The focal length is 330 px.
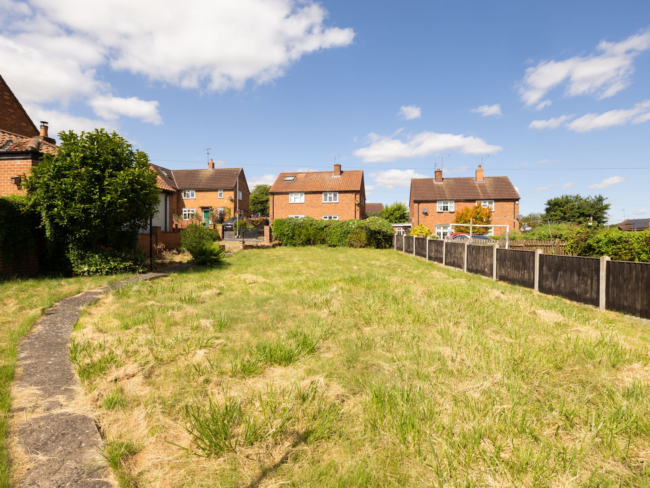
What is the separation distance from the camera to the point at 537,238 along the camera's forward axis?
2480cm

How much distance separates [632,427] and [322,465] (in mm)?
2828

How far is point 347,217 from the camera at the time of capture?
4093cm

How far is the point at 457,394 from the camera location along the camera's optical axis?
11.3ft

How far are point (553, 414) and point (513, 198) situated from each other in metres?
42.6

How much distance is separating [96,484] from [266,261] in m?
14.7

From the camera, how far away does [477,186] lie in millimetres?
42573

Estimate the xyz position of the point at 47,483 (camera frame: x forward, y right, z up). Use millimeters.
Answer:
(2208, -1884, -1623)

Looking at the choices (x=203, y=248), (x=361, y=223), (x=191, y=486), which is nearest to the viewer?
(x=191, y=486)

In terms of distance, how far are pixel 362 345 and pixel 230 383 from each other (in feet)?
6.72

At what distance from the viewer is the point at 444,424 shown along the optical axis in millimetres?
2956

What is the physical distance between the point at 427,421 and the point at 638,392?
96.8 inches

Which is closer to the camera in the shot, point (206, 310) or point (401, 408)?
point (401, 408)

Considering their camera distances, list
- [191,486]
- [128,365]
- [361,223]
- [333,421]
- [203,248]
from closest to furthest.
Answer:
1. [191,486]
2. [333,421]
3. [128,365]
4. [203,248]
5. [361,223]

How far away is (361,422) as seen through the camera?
9.92 feet

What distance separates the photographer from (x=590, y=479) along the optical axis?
7.78 ft

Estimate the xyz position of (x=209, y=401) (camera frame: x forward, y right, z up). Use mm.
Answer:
(3096, -1096, -1486)

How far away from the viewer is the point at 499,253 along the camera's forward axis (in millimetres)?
12811

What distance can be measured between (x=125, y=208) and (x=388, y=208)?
5305 centimetres

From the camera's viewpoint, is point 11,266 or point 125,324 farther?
point 11,266

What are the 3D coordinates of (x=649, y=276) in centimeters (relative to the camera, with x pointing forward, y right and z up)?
(705, 693, -71)

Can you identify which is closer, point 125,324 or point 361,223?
point 125,324

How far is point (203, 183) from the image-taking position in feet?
149
